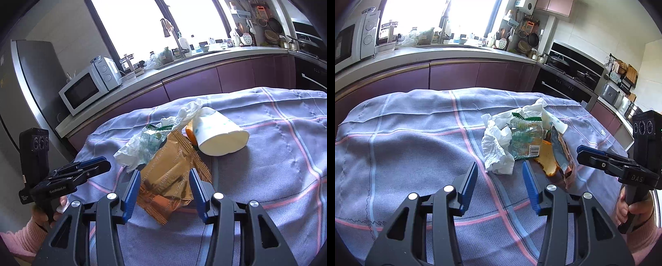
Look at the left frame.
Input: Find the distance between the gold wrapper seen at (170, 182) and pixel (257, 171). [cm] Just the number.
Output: 12.1
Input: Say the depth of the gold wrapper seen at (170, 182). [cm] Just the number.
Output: 13.8
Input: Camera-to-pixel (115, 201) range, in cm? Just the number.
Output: 7.2
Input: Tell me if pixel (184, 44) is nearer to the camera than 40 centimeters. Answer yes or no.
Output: No
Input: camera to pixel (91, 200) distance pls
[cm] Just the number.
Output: 20.2
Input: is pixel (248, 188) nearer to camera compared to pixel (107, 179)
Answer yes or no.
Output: Yes
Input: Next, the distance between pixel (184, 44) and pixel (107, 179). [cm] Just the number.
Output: 122.6
